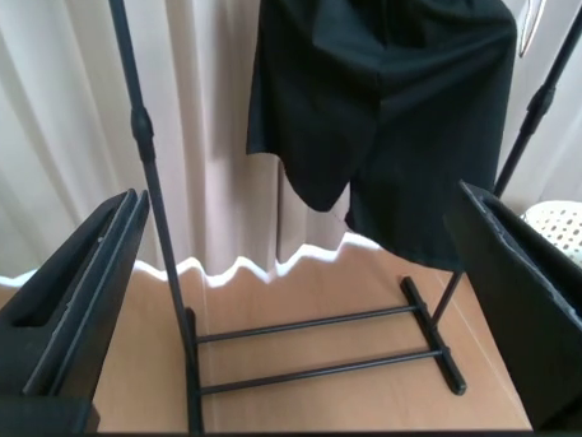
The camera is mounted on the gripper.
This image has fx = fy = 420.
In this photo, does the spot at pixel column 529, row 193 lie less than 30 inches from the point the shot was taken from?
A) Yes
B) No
B) No
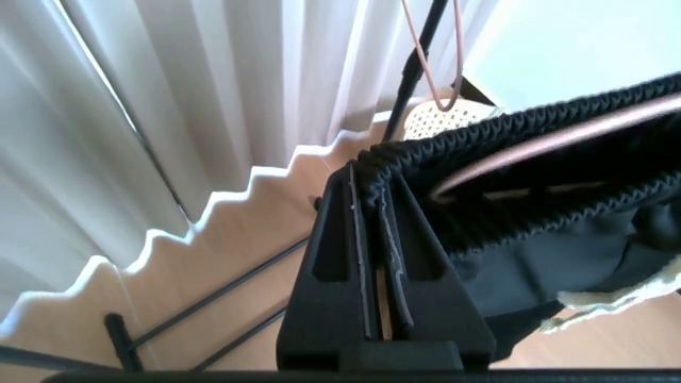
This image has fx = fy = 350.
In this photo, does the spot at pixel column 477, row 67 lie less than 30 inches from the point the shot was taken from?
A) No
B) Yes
A) No
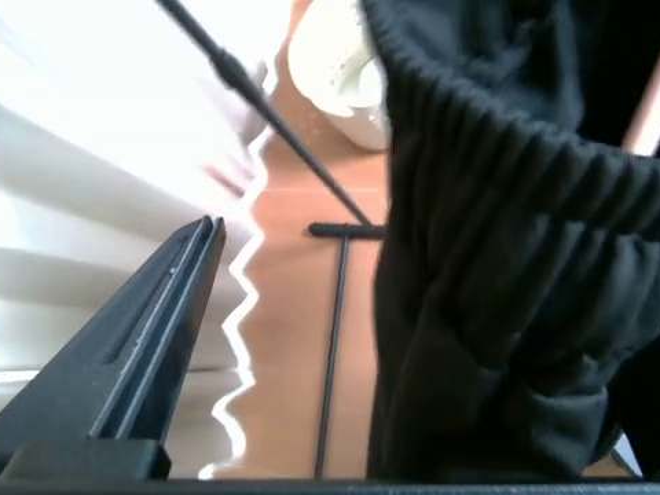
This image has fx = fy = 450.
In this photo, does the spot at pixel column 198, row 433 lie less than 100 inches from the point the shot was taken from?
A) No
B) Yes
B) Yes
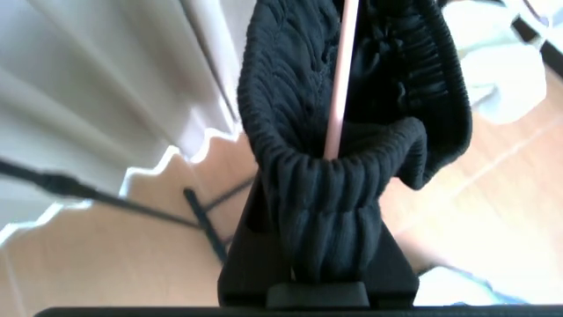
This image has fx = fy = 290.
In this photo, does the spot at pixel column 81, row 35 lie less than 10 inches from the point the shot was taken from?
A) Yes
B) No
B) No
